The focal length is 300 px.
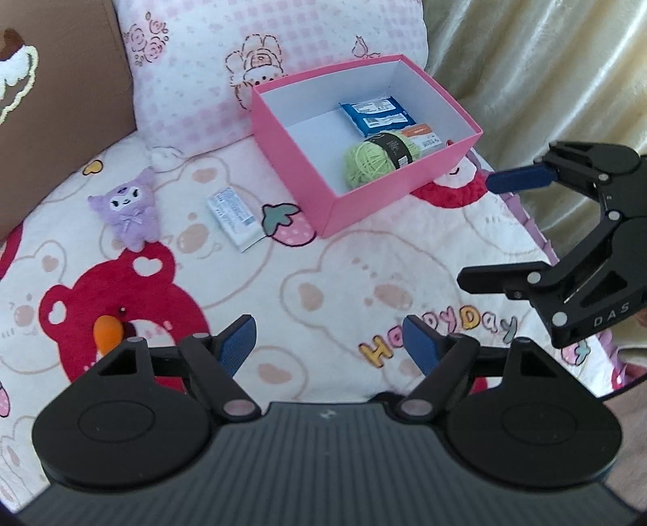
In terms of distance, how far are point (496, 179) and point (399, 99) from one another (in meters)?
0.39

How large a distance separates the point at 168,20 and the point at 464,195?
54.2 centimetres

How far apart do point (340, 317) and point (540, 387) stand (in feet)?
1.04

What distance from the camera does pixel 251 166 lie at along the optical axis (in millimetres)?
430

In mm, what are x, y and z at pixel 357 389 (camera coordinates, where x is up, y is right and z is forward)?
(-167, 36, 333)

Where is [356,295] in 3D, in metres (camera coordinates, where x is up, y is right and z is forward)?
(-0.059, 0.037, 0.382)

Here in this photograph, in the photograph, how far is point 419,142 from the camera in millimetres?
463

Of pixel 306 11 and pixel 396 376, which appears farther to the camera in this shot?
pixel 306 11

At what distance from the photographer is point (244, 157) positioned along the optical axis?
0.43 metres

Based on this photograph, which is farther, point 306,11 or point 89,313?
point 306,11

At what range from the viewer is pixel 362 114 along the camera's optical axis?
476mm

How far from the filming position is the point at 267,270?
1.247 ft

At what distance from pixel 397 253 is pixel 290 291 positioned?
0.514 feet

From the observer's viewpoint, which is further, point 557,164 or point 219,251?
point 219,251

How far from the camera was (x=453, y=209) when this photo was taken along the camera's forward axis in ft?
1.51

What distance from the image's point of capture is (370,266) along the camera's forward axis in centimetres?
40.1

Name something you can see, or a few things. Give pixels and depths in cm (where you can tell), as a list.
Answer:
- white packet (235,215): 38.1 cm
- purple plush (130,211): 33.6 cm
- blue packet (376,115): 48.5 cm
- beige curtain (546,73): 47.8 cm
- pink open box (364,198)
- orange-and-white packet (421,138): 46.8 cm

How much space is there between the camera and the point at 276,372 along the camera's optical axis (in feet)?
1.08
